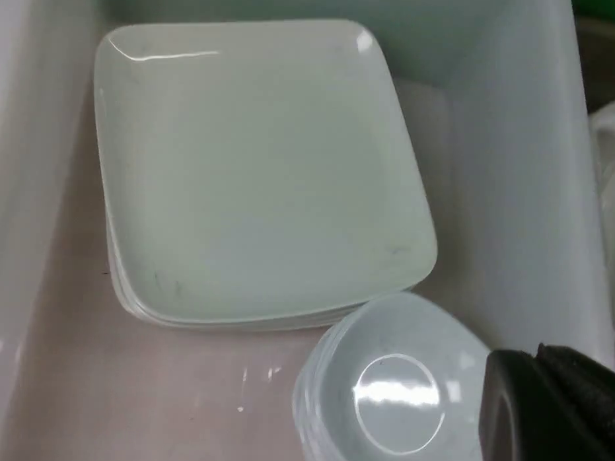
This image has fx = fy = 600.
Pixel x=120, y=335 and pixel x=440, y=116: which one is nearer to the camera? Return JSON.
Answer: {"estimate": "pixel x=120, y=335"}
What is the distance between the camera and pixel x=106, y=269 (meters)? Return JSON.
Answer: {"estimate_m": 0.453}
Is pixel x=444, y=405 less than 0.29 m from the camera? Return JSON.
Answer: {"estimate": false}
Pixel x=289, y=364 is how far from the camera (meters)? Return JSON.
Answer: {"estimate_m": 0.459}
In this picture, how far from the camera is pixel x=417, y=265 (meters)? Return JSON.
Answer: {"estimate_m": 0.437}
